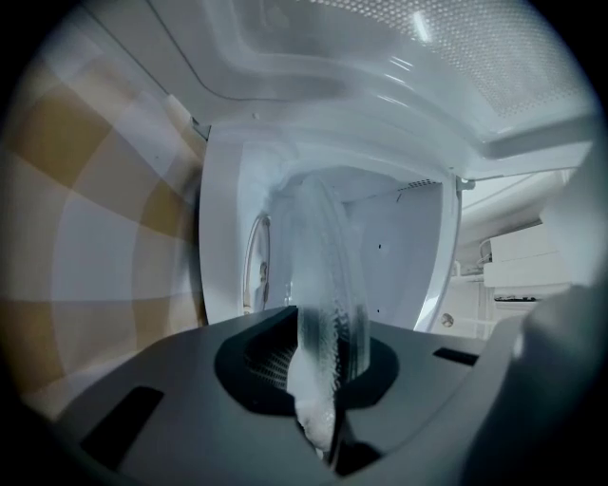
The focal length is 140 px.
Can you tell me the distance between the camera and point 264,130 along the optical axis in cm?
7.8

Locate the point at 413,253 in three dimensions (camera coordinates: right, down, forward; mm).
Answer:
(125, 15, 140)

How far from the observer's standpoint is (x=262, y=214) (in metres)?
0.206

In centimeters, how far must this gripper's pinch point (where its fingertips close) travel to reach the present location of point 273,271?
26.7

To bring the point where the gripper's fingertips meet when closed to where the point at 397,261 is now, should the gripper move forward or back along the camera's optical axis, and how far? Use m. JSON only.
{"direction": "forward", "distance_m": 0.063}

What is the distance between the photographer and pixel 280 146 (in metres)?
0.093

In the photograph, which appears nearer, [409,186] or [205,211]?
[205,211]

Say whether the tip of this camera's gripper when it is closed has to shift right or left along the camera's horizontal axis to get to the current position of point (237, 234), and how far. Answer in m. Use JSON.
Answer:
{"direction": "left", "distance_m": 0.052}

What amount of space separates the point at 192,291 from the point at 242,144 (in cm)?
11.9

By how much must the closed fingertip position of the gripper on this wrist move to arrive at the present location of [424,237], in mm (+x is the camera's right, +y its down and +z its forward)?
(119, -57, 15)

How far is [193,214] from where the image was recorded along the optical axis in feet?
0.314

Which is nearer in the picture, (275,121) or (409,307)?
(275,121)

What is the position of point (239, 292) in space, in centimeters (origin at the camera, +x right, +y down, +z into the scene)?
(-4.8, 3.9, 9.8)

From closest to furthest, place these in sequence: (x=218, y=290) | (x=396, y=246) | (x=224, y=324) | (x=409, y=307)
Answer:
(x=224, y=324) < (x=218, y=290) < (x=409, y=307) < (x=396, y=246)

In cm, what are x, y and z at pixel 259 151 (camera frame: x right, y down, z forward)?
(-3.2, -6.6, 9.2)

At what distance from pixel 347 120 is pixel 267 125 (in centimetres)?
4.8

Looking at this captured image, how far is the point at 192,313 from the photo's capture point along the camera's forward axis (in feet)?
0.310

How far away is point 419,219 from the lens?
0.434 ft

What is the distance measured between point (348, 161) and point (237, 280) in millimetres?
127

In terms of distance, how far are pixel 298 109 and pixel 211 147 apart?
63mm

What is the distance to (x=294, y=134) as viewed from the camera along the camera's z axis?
0.268 feet

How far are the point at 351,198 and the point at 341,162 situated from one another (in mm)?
192

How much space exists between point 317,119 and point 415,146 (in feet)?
0.226

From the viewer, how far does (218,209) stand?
0.085 metres

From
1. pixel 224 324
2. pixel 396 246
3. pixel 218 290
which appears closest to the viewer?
pixel 224 324

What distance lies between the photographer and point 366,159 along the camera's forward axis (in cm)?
10.0
